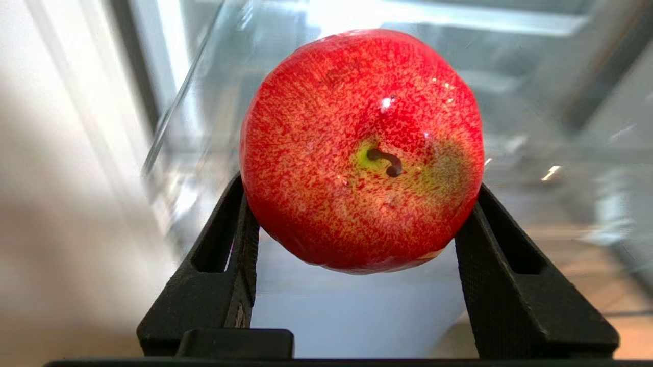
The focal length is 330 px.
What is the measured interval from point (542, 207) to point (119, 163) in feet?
1.939

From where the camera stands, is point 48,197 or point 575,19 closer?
point 575,19

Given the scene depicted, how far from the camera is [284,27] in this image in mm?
407

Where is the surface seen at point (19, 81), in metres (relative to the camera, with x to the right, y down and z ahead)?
(-0.369, -0.122, 0.390)

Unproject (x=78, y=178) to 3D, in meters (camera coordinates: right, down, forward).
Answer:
(-0.380, -0.008, 0.498)

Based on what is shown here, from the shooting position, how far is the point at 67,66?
385mm

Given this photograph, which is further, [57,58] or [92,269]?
[92,269]

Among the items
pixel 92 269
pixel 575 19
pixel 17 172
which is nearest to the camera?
pixel 575 19

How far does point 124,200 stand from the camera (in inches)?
21.23

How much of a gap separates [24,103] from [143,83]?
0.494 feet

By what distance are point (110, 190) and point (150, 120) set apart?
0.531 ft

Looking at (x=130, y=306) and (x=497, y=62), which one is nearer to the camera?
(x=497, y=62)

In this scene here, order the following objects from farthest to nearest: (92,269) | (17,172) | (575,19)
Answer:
(92,269), (17,172), (575,19)

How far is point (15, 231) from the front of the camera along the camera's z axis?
1.793 ft

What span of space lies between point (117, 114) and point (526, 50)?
1.719 ft

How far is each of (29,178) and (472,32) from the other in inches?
26.43

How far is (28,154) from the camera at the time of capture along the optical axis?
0.459 metres

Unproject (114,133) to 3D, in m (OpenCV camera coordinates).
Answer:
(-0.295, -0.070, 0.452)

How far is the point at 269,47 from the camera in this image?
0.413 m

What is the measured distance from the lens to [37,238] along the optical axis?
1.869 ft

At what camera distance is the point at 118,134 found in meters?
0.453

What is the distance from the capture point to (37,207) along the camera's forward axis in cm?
52.5

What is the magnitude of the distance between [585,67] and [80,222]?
757 mm
